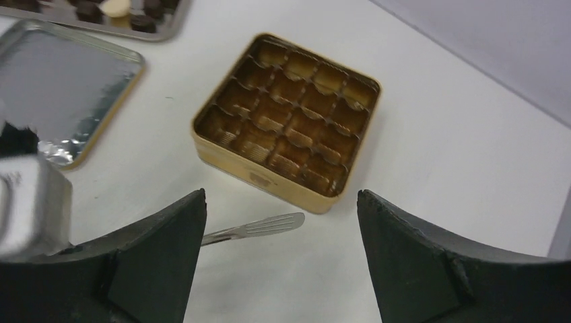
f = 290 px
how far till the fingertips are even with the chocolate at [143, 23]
Something like 13.4 in.
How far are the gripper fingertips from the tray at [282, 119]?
About 8.2 in straight-line.
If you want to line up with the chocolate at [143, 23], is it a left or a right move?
The chocolate at [143, 23]? left.
